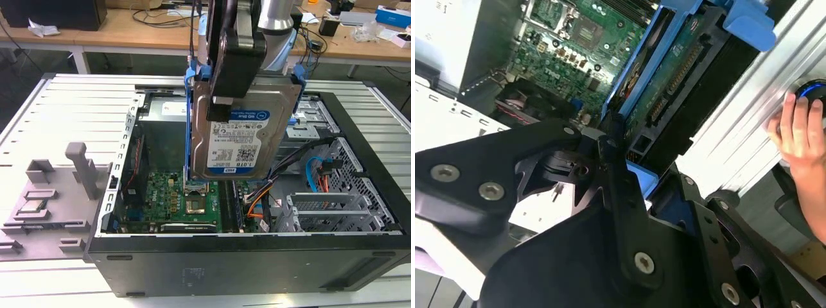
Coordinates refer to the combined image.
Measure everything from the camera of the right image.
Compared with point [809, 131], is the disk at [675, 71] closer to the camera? yes
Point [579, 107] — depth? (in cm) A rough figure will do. 44 centimeters
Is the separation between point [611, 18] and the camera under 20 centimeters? no
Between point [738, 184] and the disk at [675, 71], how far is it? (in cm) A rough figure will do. 52 centimeters
